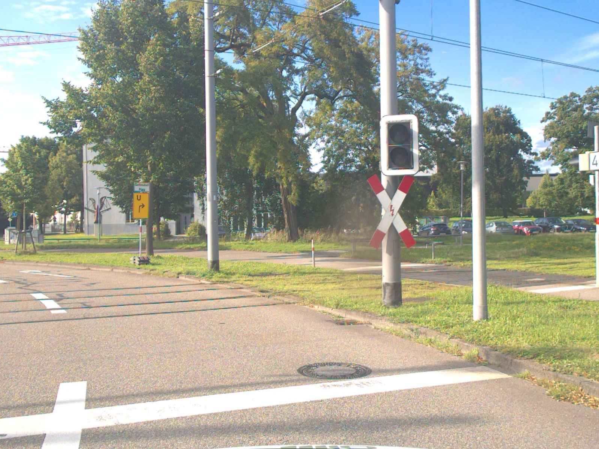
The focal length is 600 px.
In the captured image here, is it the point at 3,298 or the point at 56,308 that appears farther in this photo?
the point at 3,298

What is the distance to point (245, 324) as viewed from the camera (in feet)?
31.0

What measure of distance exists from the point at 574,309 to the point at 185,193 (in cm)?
3084

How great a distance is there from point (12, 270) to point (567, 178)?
67955mm

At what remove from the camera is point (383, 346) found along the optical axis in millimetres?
7692

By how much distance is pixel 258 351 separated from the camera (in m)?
7.34

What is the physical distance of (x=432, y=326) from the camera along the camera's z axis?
8.28 m

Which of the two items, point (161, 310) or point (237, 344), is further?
point (161, 310)

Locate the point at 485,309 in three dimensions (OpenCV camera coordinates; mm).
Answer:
(2713, 1184, 8822)

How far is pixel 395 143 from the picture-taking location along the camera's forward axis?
35.0 meters

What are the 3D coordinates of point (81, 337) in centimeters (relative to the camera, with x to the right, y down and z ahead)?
(-303, 150, 840)

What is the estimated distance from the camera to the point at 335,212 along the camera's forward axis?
41908mm

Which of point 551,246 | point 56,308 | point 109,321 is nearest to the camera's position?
point 109,321

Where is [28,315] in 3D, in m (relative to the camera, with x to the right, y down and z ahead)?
(-4.67, 1.50, 10.40)

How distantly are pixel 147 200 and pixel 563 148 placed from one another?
199ft

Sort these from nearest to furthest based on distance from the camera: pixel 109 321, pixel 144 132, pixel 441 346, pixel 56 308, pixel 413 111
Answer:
pixel 441 346 → pixel 109 321 → pixel 56 308 → pixel 144 132 → pixel 413 111

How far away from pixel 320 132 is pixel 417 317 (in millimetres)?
28383

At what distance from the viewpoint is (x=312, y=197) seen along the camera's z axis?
4046 cm

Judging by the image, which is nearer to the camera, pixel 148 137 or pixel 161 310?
pixel 161 310

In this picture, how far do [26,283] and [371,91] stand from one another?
2321 centimetres

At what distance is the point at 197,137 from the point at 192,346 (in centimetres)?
1743

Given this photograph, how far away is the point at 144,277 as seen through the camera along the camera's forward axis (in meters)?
18.5

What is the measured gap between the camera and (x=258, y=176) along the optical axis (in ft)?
135
